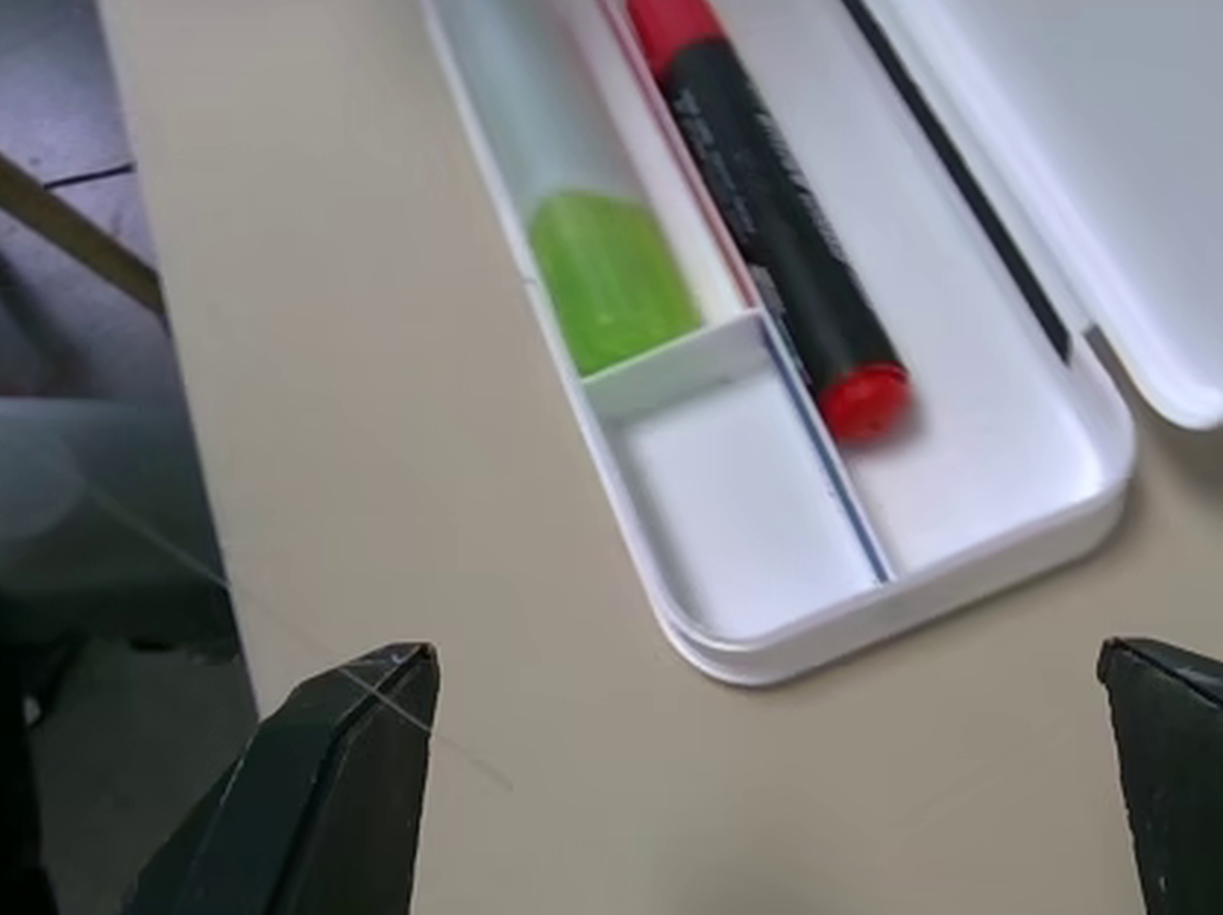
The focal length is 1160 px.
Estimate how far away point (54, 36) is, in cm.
134.4
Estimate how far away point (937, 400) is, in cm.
20.9
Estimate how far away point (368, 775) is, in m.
0.100
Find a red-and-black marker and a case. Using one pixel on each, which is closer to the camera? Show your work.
Red-and-black marker: at (749, 171), depth ~ 22.2 cm
Case: at (1142, 151), depth ~ 18.7 cm
Compare the depths: 18.7 < 22.2
Closer to the camera: case
